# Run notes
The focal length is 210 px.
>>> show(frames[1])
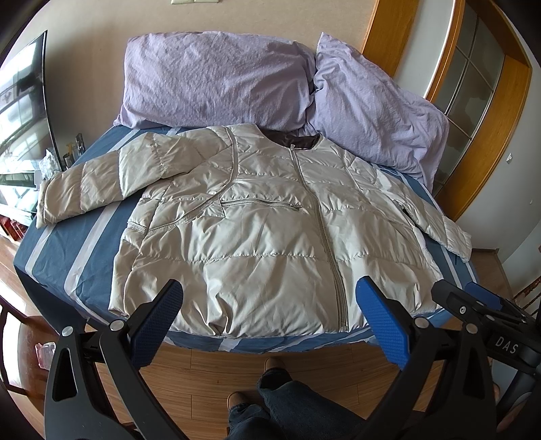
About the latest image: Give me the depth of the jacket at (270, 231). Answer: about 27.1cm
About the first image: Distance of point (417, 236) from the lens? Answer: about 38.0cm
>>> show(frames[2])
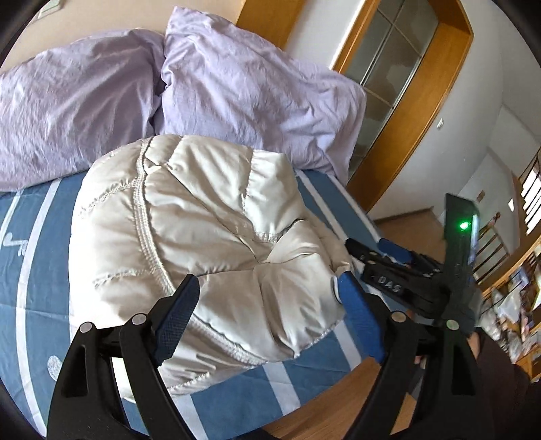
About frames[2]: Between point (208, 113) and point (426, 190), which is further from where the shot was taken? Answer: point (426, 190)
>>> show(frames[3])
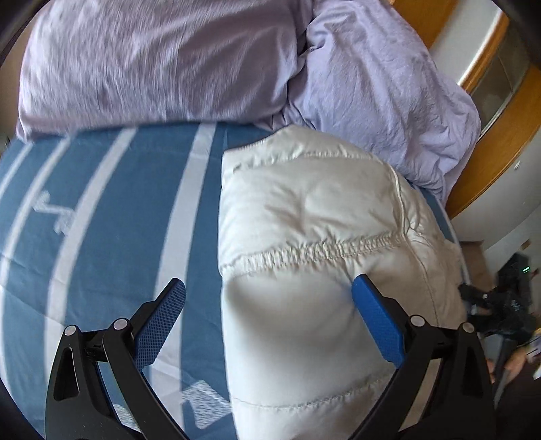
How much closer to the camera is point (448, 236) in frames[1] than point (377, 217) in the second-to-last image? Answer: 148.9cm
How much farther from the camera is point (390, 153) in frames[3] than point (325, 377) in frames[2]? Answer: 12.6cm
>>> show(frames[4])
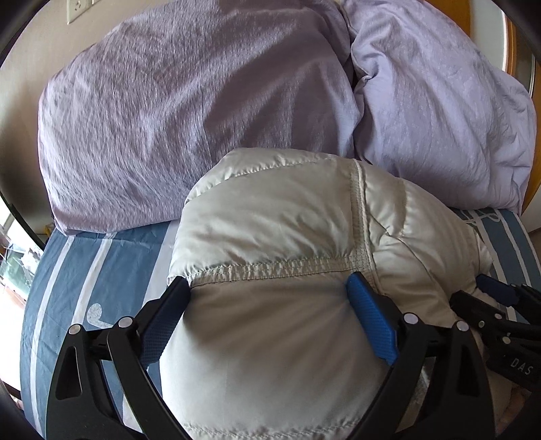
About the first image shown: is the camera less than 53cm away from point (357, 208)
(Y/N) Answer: Y
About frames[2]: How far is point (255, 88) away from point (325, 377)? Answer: about 54.9cm
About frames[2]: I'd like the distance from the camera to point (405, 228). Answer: about 220.8cm
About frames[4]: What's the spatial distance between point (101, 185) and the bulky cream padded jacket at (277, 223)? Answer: about 27.3cm
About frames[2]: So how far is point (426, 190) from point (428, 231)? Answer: about 84.6cm
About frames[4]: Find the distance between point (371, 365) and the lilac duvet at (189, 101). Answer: about 25.9cm
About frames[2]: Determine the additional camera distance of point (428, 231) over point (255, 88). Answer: about 210.0cm
